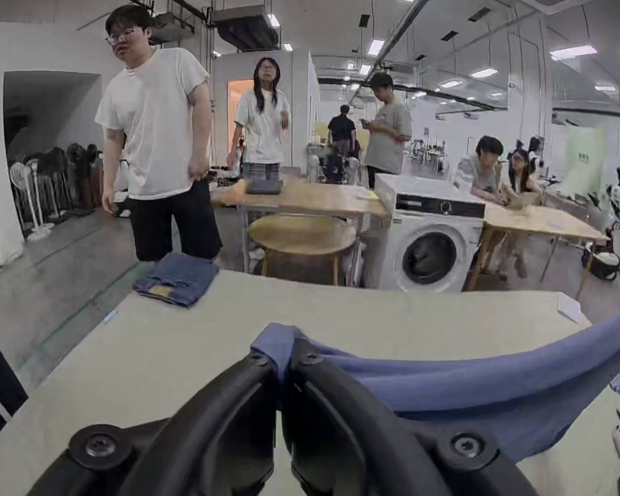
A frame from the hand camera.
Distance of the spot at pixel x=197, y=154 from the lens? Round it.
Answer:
98 centimetres
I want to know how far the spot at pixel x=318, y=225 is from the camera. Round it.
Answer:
191 centimetres
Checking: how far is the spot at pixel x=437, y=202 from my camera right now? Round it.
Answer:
125 centimetres
